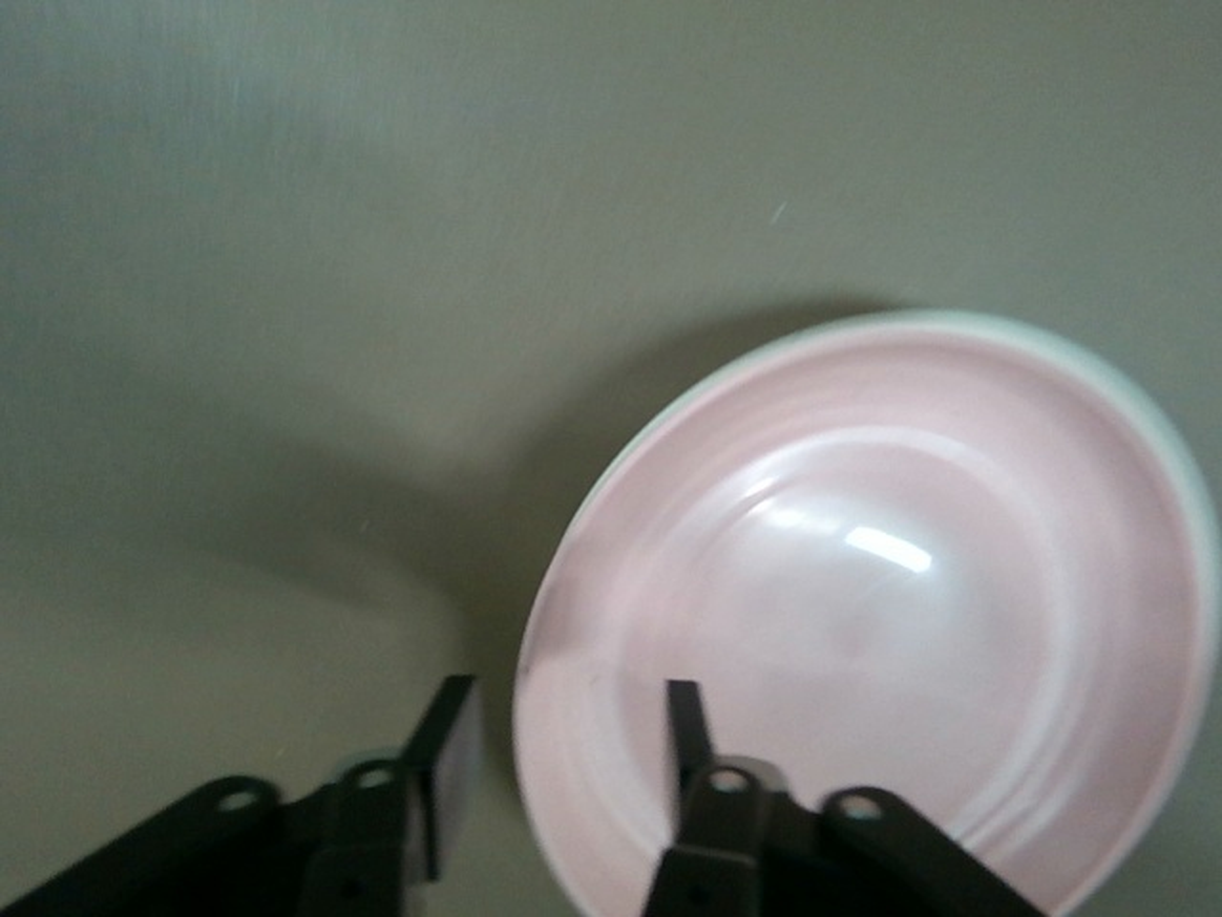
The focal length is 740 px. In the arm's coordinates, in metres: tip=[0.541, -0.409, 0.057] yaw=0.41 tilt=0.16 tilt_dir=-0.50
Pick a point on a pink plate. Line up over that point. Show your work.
Pink plate: pixel (919, 539)
Spot straight below the gripper: (566, 680)
Offset right in the image ≈ 0.100 m
Offset up in the image ≈ 0.030 m
Image right, in the arm's axes = (cos(yaw), sin(yaw)) = (cos(0.41), sin(0.41)) = (0.917, 0.399)
Image up, in the arm's axes = (-sin(yaw), cos(yaw)) = (-0.399, 0.917)
Move = offset right × image right + offset up × image up = 0.100 × (0.917, 0.399) + 0.030 × (-0.399, 0.917) = (0.080, 0.067) m
Goal = tip + move = (0.541, -0.409) + (0.080, 0.067) = (0.621, -0.342) m
Distance to move = √(0.080² + 0.067²) = 0.104 m
Lined up before moving (within 0.02 m)? 0.104 ≥ 0.02, so no
